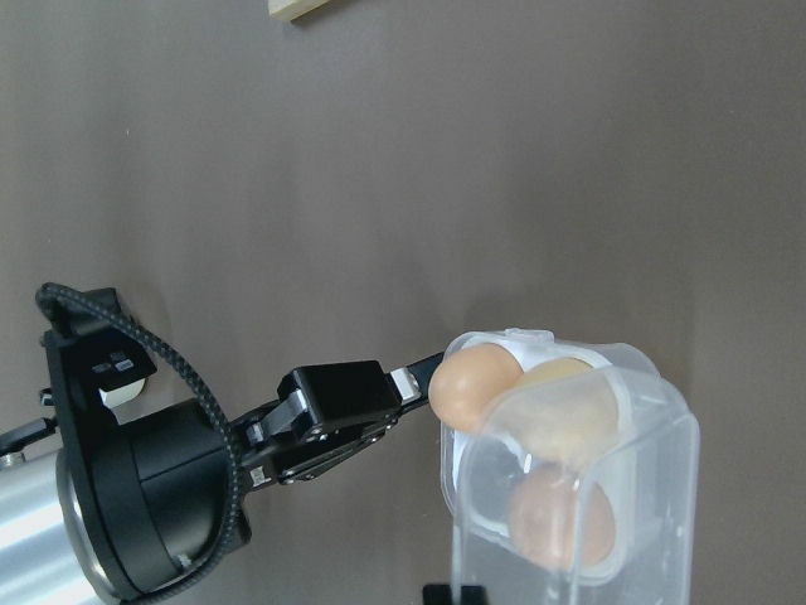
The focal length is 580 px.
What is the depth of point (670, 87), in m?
0.255
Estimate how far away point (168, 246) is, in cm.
57.6
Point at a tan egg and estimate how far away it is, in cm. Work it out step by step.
Location: (482, 371)
Edges: (441, 420), (499, 346)
Apparent size = sqrt((499 - 441)**2 + (420 - 346)**2) = 94 px
True size ~ 4.4 cm
Distance = focal length * true size / apparent size = 580 * 4.4 / 94 = 27.1 cm
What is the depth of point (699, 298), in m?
0.253
